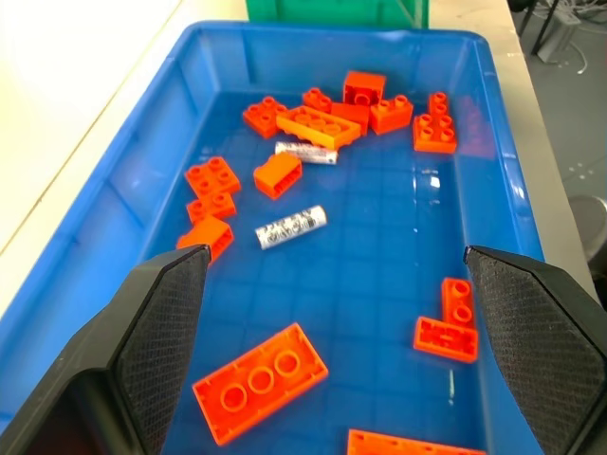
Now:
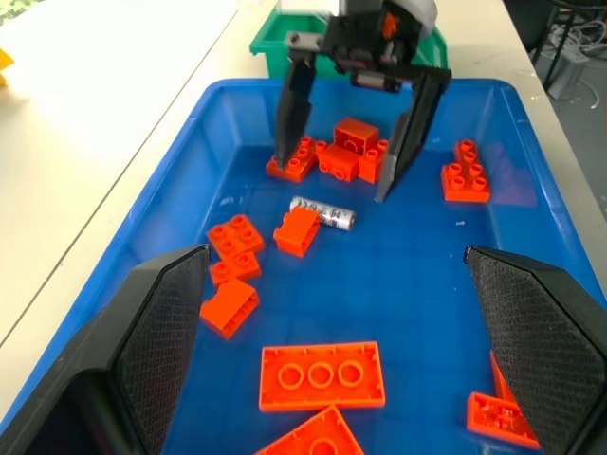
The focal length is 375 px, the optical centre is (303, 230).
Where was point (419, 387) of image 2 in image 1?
[376, 314]
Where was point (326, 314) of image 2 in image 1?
[296, 250]
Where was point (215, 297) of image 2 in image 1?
[192, 232]
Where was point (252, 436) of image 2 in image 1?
[224, 353]
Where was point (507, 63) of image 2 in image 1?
[489, 19]
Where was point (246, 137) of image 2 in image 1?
[225, 83]
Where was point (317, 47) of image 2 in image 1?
out of view
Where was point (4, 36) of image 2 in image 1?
out of view
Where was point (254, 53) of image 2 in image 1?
out of view
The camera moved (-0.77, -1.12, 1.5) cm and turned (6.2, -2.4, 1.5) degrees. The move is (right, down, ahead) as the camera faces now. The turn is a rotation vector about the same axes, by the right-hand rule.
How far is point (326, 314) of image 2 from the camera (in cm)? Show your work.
Same point in image 1: (296, 250)
Lens distortion: small
Without the rotation = (296, 250) rotated by (-6.2, 2.4, -1.5) degrees = (313, 291)
Disparity in y = 291 − 314 = -23 px
Pixels from centre = 291 − 230 = 61 px
Depth = (focal length × move down − pixels from centre × move ahead) ÷ disparity = (375 × (-1.12) − 61 × 1.5) ÷ (-23) = (-420 − 91.5) ÷ (-23) = -511.5 ÷ (-23) = 22.2 cm
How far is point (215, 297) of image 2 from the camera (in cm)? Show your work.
Same point in image 1: (192, 232)
Lens distortion: small
Without the rotation = (192, 232) rotated by (-6.2, 2.4, -1.5) degrees = (209, 275)
Disparity in y = 275 − 297 = -22 px
Pixels from centre = 275 − 230 = 45 px
Depth = (focal length × move down − pixels from centre × move ahead) ÷ disparity = (375 × (-1.12) − 45 × 1.5) ÷ (-22) = (-420 − 67.5) ÷ (-22) = -487.5 ÷ (-22) = 22.2 cm
